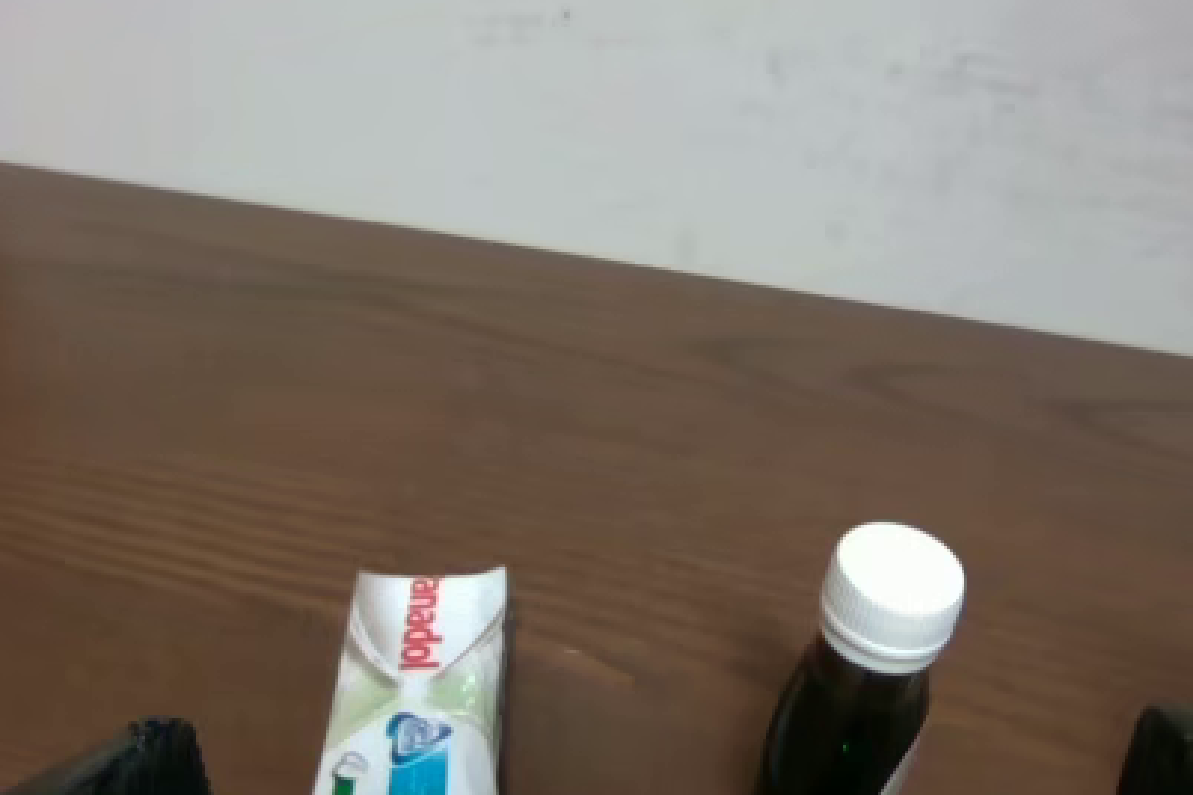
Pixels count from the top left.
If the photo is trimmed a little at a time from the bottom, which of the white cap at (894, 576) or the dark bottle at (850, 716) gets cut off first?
the dark bottle
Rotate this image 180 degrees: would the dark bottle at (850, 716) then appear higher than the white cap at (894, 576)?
yes
